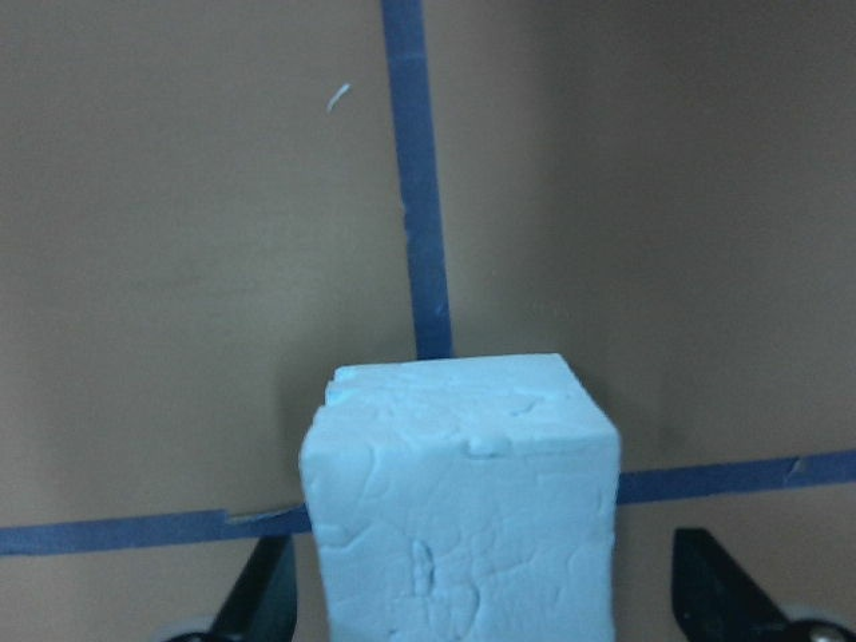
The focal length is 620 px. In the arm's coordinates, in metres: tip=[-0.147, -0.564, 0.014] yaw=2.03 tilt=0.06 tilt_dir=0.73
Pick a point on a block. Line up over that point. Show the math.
Block: pixel (459, 478)
Spot straight below the gripper: (473, 510)
Error right in the image ≈ -0.006 m
Error up in the image ≈ 0.037 m
Image right, in the arm's axes = (cos(yaw), sin(yaw)) = (cos(2.03), sin(2.03)) = (-0.443, 0.896)
Image up, in the arm's axes = (-sin(yaw), cos(yaw)) = (-0.896, -0.443)
Move = error right × image right + error up × image up = -0.006 × (-0.443, 0.896) + 0.037 × (-0.896, -0.443) = (-0.030, -0.022) m
Target = tip + move = (-0.147, -0.564) + (-0.030, -0.022) = (-0.177, -0.586) m
Length of the move = √((-0.030)² + (-0.022)²) = 0.037 m
Lined up before the move (within 0.02 m)? 0.037 ≥ 0.02, so no
